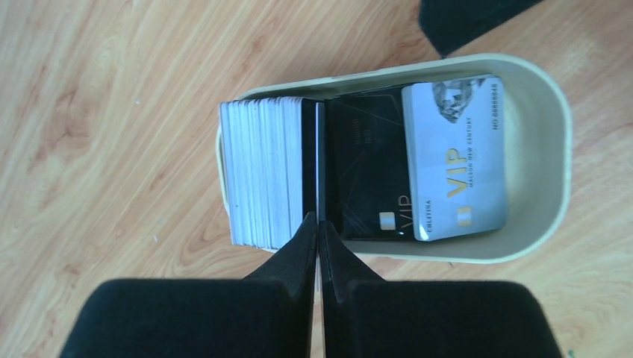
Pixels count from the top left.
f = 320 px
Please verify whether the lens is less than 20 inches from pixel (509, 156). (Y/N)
Y.
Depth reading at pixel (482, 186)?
7.0 inches.
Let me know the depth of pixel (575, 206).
7.1 inches.
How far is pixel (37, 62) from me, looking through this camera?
12.3 inches.
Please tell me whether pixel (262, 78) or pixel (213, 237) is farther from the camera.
Pixel (213, 237).
